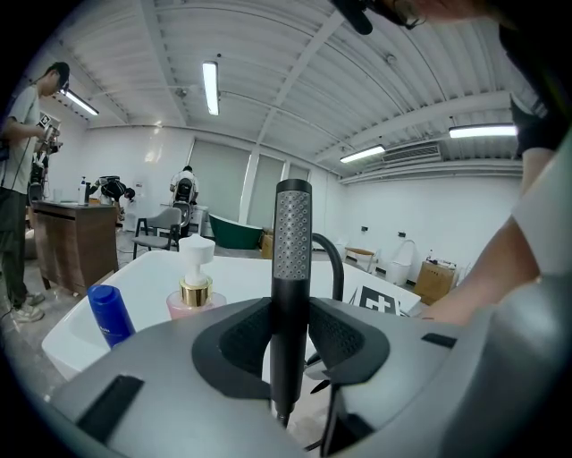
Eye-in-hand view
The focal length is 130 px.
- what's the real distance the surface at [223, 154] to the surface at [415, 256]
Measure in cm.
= 540
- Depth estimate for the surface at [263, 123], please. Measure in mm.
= 2562
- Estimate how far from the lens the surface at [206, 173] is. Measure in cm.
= 305
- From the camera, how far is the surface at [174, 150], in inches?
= 99
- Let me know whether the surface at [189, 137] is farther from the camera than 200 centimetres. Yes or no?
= yes
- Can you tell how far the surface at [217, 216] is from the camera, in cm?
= 331
